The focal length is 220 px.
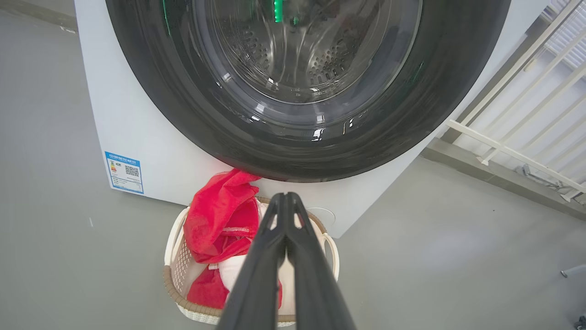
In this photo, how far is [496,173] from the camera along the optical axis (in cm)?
142.0

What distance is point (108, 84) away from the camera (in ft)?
1.10

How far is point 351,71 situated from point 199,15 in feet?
0.81

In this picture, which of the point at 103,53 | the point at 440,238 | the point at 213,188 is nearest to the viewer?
the point at 103,53

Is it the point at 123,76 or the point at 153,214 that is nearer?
the point at 123,76

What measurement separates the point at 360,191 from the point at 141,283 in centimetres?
48.3

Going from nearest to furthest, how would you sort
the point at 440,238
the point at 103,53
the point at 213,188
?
the point at 103,53 → the point at 213,188 → the point at 440,238

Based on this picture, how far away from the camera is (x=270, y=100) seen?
15.90 inches

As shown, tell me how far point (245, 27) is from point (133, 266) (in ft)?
1.58

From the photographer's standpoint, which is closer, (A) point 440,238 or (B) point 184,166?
(B) point 184,166

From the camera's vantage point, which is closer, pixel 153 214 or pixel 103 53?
pixel 103 53

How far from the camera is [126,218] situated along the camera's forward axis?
47.7cm

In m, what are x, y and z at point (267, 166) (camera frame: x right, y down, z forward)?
(-0.050, -0.018, 0.425)

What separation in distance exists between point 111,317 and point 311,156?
0.45 metres

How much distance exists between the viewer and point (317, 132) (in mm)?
417

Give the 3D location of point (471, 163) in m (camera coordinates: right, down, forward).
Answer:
(1.156, -0.076, 1.411)

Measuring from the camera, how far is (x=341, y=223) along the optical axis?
592 mm

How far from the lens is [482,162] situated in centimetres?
146.1

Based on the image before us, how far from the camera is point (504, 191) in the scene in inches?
60.49

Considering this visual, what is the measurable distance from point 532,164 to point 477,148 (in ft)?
1.35

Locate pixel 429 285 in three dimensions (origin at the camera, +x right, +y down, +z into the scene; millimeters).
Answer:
(464, 378, 743)

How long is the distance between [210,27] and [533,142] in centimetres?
197.5

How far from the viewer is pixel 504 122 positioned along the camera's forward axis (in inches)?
51.40
